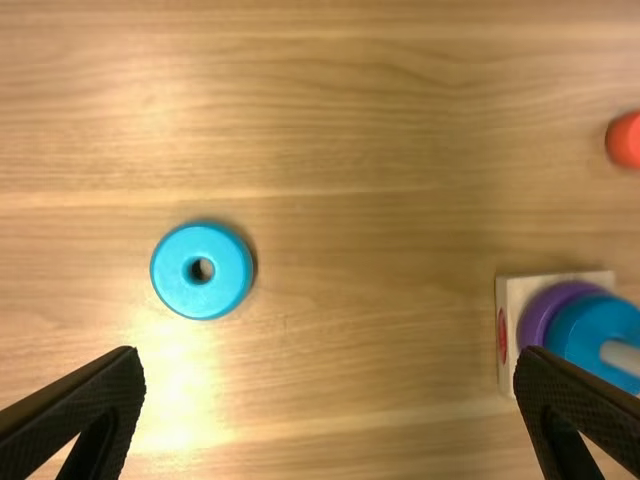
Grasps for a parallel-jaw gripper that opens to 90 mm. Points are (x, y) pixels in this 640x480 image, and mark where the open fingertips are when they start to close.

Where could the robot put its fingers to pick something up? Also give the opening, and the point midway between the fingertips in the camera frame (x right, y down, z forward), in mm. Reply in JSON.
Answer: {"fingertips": [[170, 213], [238, 324]], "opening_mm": 85, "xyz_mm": [-78, 21, 256]}

